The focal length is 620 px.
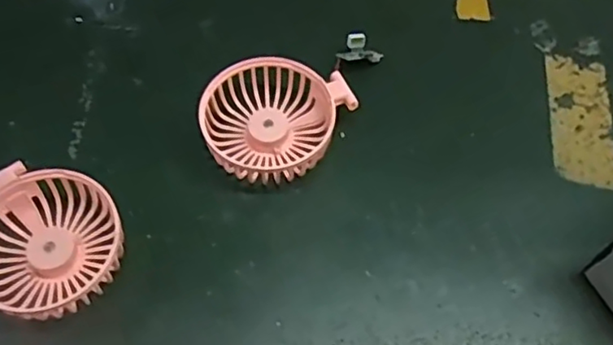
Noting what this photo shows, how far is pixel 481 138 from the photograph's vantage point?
44.1cm

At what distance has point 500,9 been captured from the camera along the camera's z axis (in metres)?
0.501

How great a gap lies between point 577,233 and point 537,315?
0.067m

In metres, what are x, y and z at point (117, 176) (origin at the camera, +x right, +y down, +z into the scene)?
(-0.129, 0.003, 0.420)

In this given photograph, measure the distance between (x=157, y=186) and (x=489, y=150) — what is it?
232 millimetres

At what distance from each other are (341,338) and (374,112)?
164 millimetres

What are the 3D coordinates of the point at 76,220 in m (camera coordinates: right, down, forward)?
(-0.147, 0.030, 0.394)

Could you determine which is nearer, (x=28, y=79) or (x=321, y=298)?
(x=321, y=298)

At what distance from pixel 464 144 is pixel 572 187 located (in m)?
0.078

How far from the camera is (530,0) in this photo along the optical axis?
50.7cm

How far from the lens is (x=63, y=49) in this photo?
1.549 ft

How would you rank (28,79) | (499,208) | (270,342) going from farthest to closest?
(28,79), (499,208), (270,342)

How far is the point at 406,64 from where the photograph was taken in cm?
47.0

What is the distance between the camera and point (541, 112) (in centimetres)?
45.3

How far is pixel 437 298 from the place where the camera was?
0.383 meters

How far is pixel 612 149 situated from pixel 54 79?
0.407 metres

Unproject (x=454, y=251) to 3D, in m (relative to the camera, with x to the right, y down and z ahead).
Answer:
(0.095, 0.051, 0.395)

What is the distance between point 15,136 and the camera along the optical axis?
1.413 ft

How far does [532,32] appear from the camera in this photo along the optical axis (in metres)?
0.490

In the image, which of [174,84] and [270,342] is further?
[174,84]

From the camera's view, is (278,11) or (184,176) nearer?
(184,176)

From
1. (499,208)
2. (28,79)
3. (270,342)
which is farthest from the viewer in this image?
(28,79)

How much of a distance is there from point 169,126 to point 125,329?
0.147 meters
